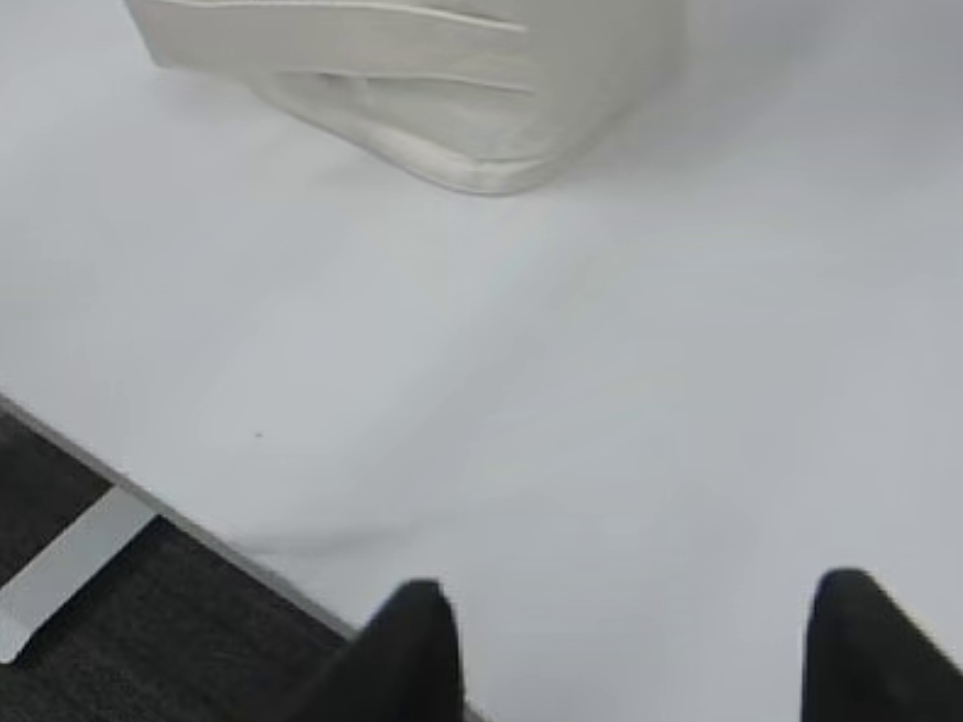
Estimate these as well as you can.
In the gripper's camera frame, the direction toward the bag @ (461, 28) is up.
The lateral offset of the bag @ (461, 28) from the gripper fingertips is 5 cm to the left.
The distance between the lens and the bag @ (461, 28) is 40 cm.
